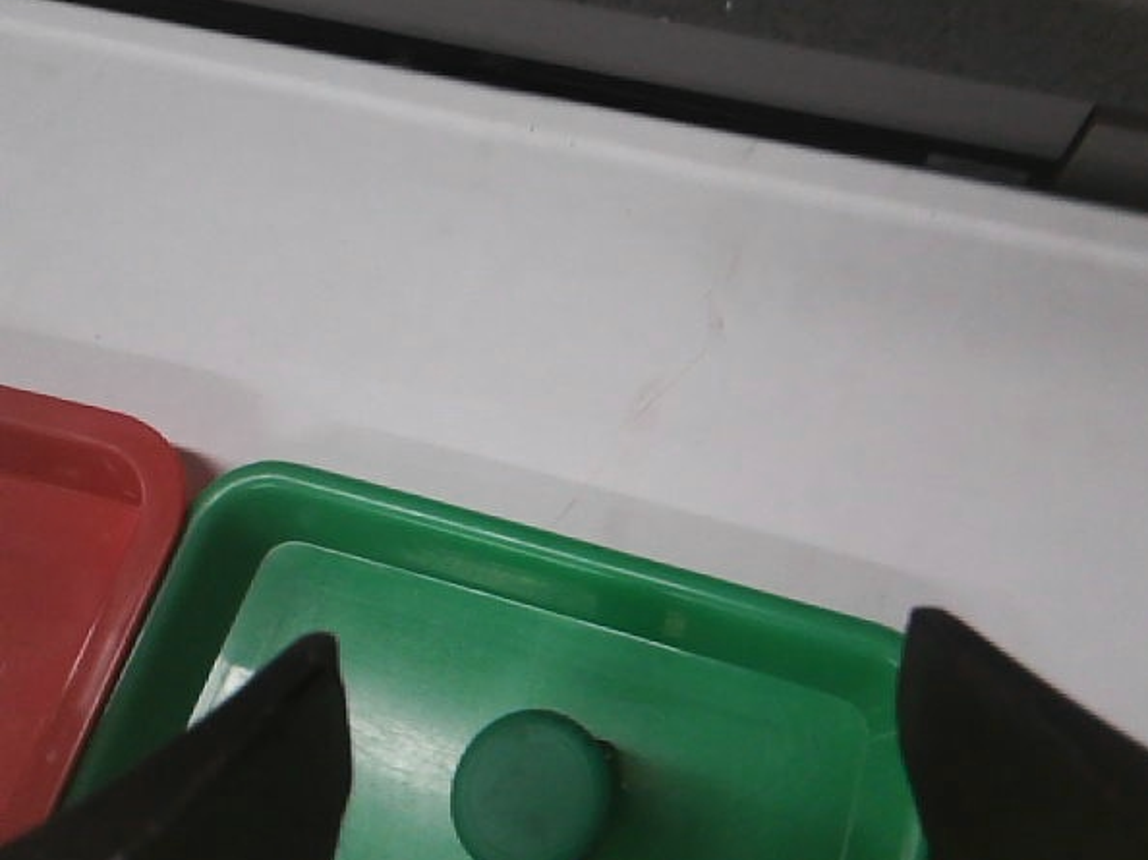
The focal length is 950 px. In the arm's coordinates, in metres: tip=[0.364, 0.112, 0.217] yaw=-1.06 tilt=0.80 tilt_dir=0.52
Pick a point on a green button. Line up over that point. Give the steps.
Green button: pixel (534, 779)
Where the gripper would land: (646, 810)
Gap right in the picture: about -0.026 m
Gap up in the picture: about 0.002 m
Picture right, in the arm's axes = (cos(yaw), sin(yaw)) = (cos(-1.06), sin(-1.06)) = (0.489, -0.872)
Picture up, in the arm's axes = (-sin(yaw), cos(yaw)) = (0.872, 0.489)
Move = gap right * picture right + gap up * picture up = -0.026 * (0.489, -0.872) + 0.002 * (0.872, 0.489) = (-0.011, 0.024) m
Target = tip + move = (0.364, 0.112) + (-0.011, 0.024) = (0.353, 0.136) m
Length of the move = sqrt((-0.011)^2 + 0.024^2) = 0.026 m
Lined up before moving (within 0.02 m)? 0.026 >= 0.02, so no
